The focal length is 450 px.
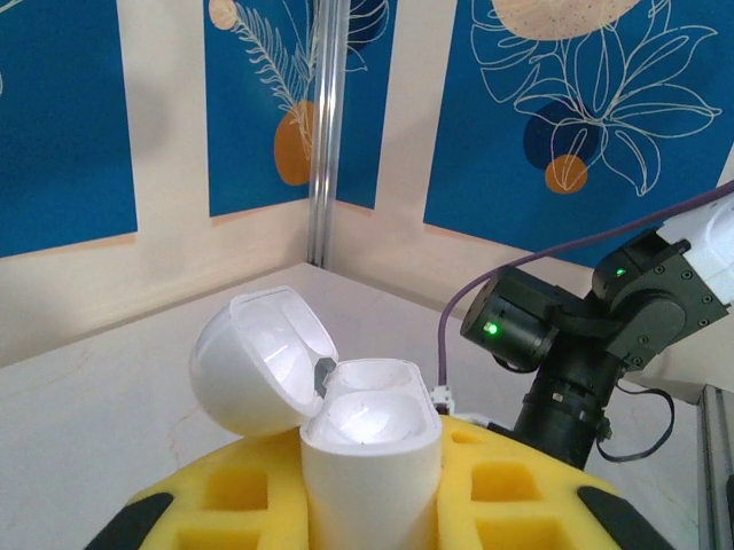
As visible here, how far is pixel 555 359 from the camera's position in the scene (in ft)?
1.16

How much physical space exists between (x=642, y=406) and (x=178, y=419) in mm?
575

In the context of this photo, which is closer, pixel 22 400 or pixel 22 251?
pixel 22 400

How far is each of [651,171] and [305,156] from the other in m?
0.60

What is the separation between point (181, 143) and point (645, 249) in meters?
0.61

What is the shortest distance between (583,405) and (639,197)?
43.9cm

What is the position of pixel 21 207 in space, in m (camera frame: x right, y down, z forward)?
(-0.402, -0.077, 0.518)

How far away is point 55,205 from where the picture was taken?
0.55 metres

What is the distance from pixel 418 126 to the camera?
0.81m

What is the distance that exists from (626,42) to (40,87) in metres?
0.73

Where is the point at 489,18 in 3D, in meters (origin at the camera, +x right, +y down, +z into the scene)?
(0.189, -0.398, 0.697)

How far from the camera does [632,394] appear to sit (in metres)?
0.61

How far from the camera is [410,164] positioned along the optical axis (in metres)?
0.84

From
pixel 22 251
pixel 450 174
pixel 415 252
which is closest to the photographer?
pixel 22 251

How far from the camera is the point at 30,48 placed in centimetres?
48.5

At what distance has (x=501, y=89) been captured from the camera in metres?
0.71

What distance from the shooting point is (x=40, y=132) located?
513 mm

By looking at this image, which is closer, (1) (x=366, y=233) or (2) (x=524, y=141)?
(2) (x=524, y=141)

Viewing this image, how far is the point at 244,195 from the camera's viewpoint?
79.6 centimetres

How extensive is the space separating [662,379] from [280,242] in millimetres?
704

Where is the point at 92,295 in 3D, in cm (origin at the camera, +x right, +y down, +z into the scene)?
(-37.9, 2.8, 61.6)

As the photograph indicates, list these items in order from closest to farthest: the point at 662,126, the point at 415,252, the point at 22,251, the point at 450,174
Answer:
the point at 22,251 → the point at 662,126 → the point at 450,174 → the point at 415,252

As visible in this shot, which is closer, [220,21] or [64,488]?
[64,488]
